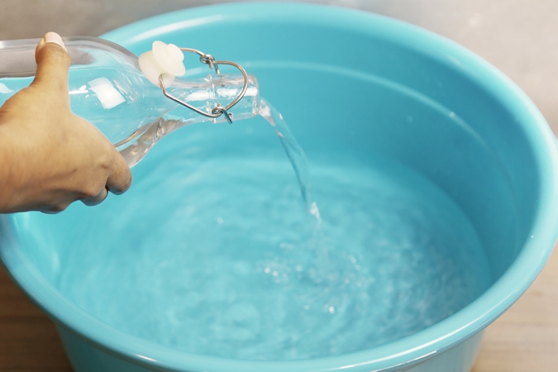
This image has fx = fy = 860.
* **the white ceramic stopper_width (meters):** 0.03
* **the white ceramic stopper depth (from camera) (meters):** 0.55
* **object width the metal wire clasp (meters):** 0.04
